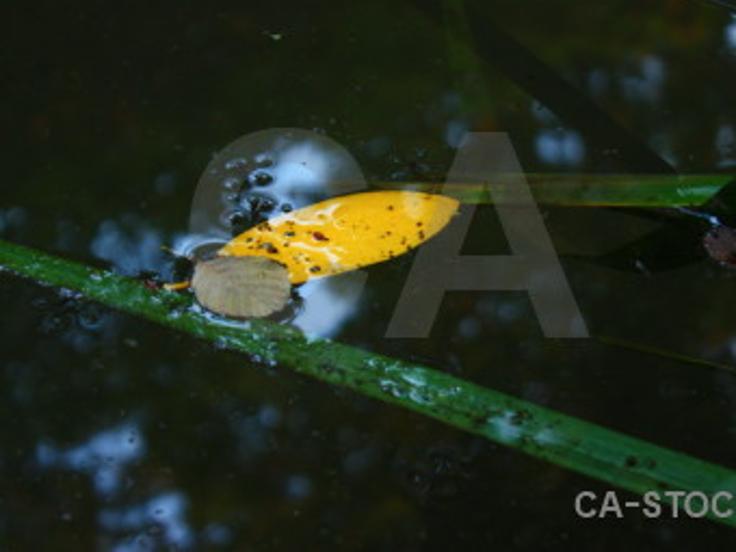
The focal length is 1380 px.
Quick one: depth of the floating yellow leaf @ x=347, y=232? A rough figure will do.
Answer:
Somewhere near 35 cm.
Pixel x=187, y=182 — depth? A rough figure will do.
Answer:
36 cm.
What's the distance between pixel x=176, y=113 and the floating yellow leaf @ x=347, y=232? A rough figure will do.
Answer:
6 cm or so.
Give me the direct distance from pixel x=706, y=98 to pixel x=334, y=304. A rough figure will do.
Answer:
About 12 cm apart.
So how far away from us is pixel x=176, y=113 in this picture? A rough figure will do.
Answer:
37 cm, roughly.
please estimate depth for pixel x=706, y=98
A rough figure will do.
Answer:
It's 38 cm away.
